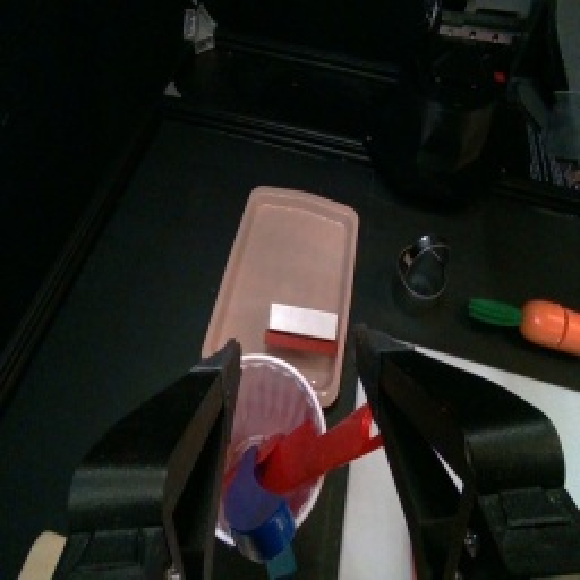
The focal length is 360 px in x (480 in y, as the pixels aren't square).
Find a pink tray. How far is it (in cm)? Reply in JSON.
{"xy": [295, 248], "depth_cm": 44.6}
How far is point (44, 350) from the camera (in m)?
0.38
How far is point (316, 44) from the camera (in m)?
0.62
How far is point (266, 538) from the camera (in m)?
0.17
